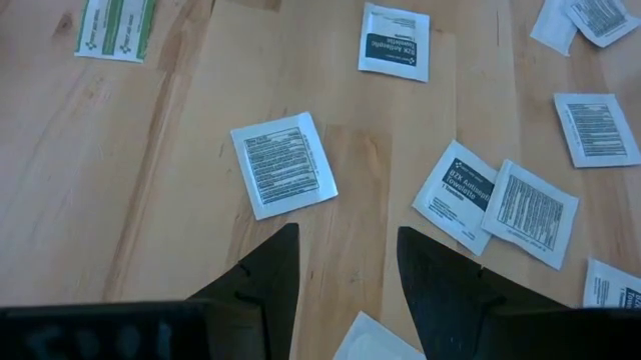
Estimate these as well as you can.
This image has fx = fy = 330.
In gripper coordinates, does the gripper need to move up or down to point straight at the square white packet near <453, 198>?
down

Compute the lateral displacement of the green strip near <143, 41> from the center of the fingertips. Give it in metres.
left by 0.125m

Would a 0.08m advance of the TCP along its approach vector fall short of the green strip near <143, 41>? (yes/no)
yes

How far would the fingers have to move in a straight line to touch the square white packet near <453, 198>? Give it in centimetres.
11.4cm

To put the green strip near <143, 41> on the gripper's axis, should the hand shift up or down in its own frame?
up

